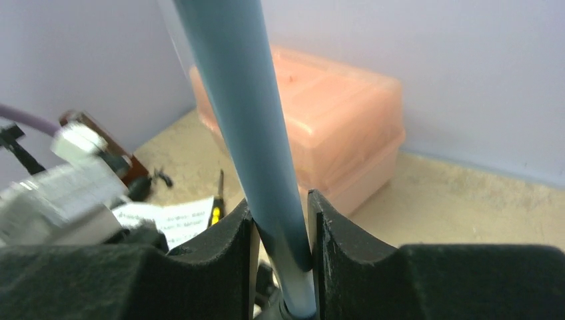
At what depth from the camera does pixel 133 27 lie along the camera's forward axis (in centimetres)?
76.7

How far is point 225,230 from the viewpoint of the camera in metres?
0.091

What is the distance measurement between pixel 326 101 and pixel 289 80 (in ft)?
0.343

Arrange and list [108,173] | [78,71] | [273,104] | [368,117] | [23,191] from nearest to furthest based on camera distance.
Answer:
[273,104], [23,191], [108,173], [368,117], [78,71]

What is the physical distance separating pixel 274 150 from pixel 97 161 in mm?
116

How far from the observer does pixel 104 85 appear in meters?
0.745

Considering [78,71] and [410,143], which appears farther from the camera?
[78,71]

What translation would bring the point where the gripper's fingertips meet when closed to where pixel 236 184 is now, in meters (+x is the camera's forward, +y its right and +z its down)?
(0.479, -0.109, 0.027)

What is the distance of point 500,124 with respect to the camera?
502 millimetres

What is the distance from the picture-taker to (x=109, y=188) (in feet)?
0.501

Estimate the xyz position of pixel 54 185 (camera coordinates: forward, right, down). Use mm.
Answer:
(133, -109, 9)

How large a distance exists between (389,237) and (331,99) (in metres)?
0.240

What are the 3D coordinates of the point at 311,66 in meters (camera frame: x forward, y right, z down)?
(0.515, 0.042, -0.175)

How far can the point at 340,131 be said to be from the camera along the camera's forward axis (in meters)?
0.378

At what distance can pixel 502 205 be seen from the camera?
47.5 cm

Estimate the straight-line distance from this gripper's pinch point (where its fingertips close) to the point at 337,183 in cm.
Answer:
27.4

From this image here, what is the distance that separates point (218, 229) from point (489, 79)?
21.33 inches

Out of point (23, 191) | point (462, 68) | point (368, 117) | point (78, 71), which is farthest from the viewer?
point (78, 71)

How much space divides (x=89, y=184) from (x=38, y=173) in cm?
55.6

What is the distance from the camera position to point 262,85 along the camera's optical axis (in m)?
0.082

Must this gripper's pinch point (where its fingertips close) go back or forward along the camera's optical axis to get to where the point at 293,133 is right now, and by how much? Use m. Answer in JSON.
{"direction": "forward", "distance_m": 0.242}

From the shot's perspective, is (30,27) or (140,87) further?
(140,87)

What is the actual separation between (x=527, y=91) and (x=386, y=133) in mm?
236

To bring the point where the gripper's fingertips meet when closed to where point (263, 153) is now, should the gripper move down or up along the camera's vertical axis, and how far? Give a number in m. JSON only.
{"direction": "up", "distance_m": 0.019}

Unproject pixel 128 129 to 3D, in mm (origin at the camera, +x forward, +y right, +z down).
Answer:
(826, -457, -101)

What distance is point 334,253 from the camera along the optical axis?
7.4cm

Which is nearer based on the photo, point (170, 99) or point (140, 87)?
point (140, 87)
